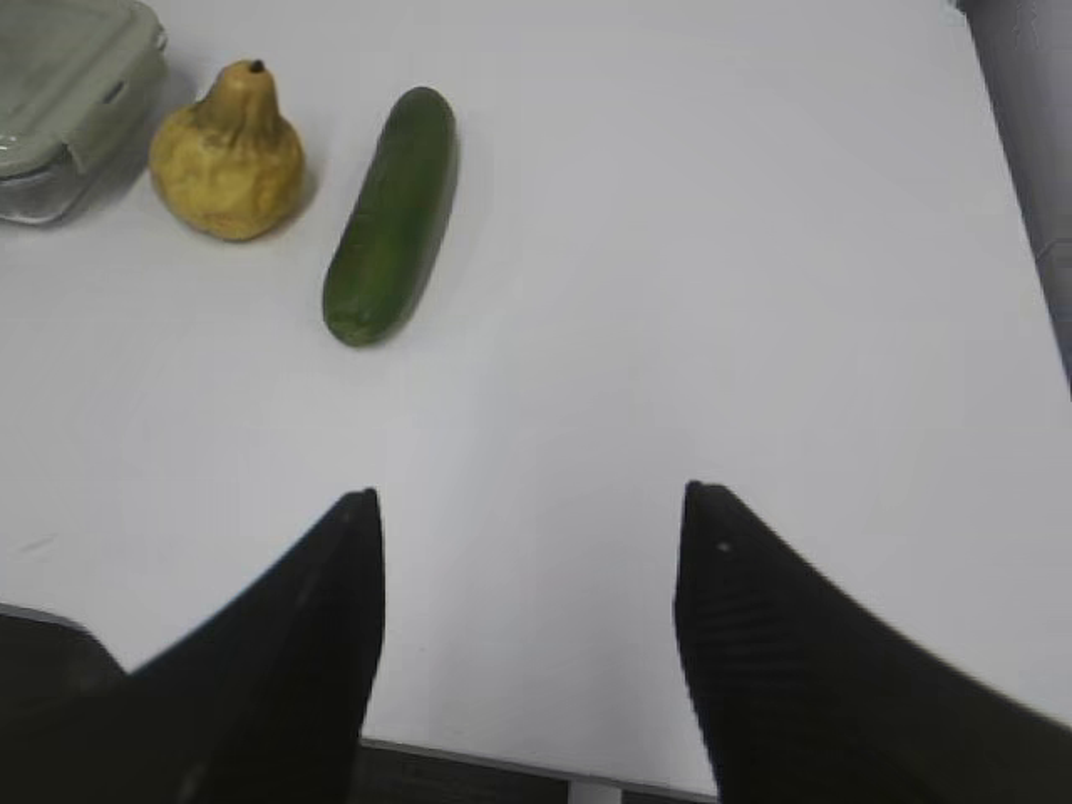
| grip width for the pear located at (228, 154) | 7 centimetres |
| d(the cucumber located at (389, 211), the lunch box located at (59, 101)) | 16 centimetres |
